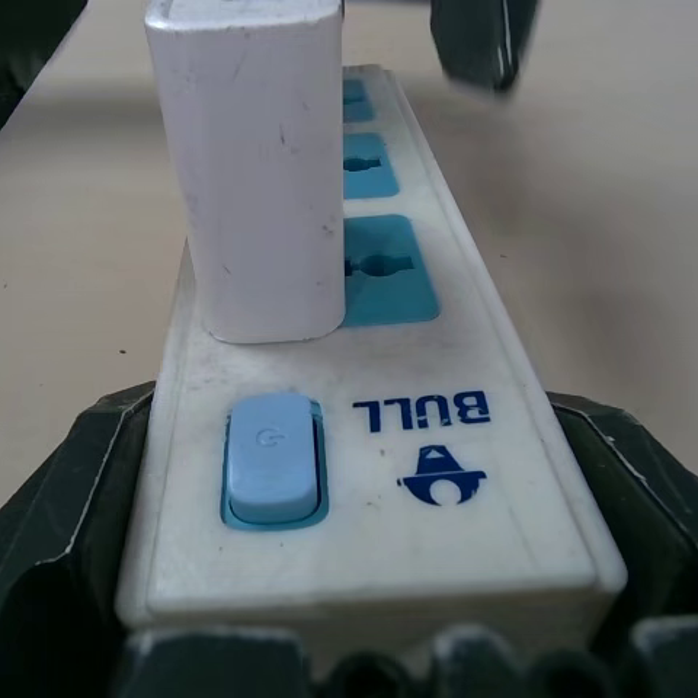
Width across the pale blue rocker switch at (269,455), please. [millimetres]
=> 10
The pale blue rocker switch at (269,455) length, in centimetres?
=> 1.6
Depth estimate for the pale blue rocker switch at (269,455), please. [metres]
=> 0.067
